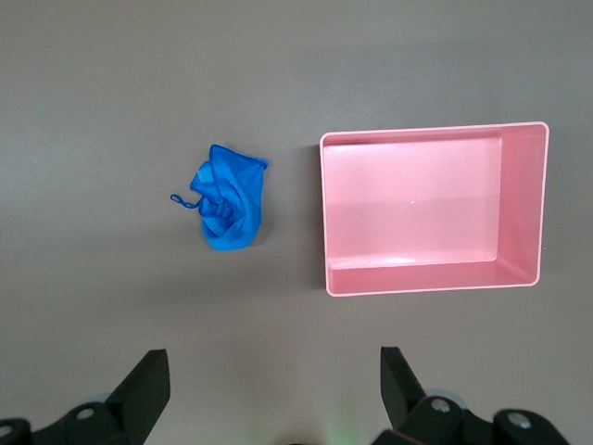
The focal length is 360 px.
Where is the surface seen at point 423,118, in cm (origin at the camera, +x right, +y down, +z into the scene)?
(20.6, -17.4, 58.7)

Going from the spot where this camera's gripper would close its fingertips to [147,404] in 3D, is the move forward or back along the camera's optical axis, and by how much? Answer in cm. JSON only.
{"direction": "back", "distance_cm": 3.5}

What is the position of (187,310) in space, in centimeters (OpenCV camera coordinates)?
(-20.3, 15.7, 65.3)

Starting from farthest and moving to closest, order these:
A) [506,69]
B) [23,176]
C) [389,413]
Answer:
[23,176], [506,69], [389,413]

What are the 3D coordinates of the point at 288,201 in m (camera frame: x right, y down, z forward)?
(-0.017, -0.038, 0.617)

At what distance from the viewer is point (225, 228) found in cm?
59.7

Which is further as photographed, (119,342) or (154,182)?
(119,342)

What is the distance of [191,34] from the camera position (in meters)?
0.568

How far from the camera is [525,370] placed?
2.189 feet

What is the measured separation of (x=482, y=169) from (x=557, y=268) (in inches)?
9.03

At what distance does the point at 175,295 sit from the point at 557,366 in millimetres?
721

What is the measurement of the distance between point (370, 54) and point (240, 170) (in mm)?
279

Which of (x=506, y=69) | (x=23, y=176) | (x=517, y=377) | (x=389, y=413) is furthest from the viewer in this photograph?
(x=517, y=377)

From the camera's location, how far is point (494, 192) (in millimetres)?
609

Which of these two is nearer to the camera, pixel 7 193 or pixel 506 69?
pixel 506 69

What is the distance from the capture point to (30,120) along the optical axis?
0.594 meters

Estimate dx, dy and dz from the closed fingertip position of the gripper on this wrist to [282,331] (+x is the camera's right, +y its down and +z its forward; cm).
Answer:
(-2.0, 13.8, 49.4)

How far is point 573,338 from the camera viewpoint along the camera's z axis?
65.5cm

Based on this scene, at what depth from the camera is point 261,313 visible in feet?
2.143

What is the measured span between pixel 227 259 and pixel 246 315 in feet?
0.364

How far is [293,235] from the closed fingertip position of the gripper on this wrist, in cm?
46.5

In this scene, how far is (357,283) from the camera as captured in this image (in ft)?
1.902

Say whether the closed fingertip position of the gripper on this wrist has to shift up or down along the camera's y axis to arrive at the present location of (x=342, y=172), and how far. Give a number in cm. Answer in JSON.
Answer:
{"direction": "up", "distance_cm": 14.6}

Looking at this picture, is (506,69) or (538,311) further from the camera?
(538,311)

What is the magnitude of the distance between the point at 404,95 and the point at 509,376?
55.4cm

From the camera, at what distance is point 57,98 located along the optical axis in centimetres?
58.8

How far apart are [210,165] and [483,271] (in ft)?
1.590
